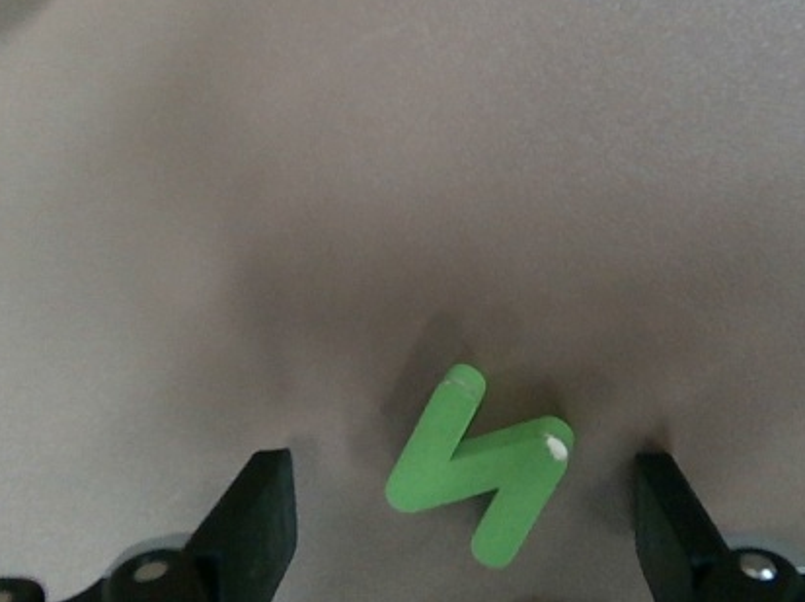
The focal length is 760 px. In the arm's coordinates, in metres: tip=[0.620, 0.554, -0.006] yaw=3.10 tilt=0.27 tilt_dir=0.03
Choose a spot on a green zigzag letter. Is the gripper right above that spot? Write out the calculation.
Green zigzag letter: at (474, 462)
Where the gripper would land: (463, 474)
Gap right in the image ≈ 0.007 m
Gap up in the image ≈ 0.010 m
Image right, in the arm's axes = (cos(yaw), sin(yaw)) = (cos(3.10), sin(3.10)) = (-0.999, 0.042)
Image up, in the arm's axes = (-sin(yaw), cos(yaw)) = (-0.042, -0.999)
Move = gap right × image right + gap up × image up = 0.007 × (-0.999, 0.042) + 0.010 × (-0.042, -0.999) = (-0.007, -0.010) m
Target = tip + move = (0.620, 0.554) + (-0.007, -0.010) = (0.613, 0.544) m
Distance to move = √((-0.007)² + (-0.010)²) = 0.012 m
Lined up (within 0.02 m)? 0.012 < 0.02, so yes
